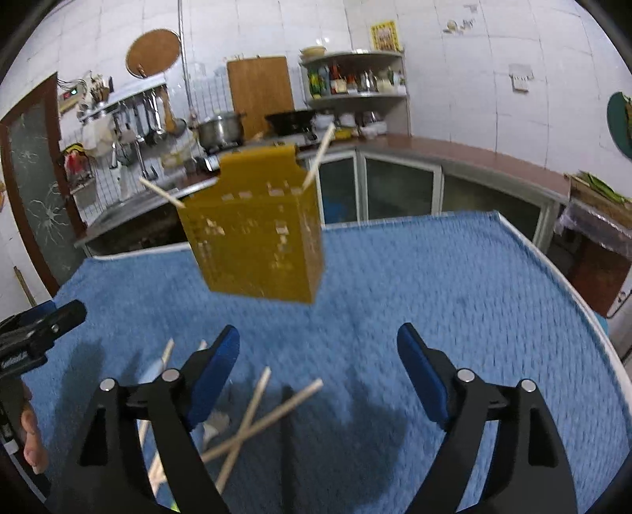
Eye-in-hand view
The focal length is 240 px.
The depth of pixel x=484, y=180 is 72 centimeters.
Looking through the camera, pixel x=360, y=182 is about 137 centimeters away.
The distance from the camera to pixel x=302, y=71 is 141 centimeters.
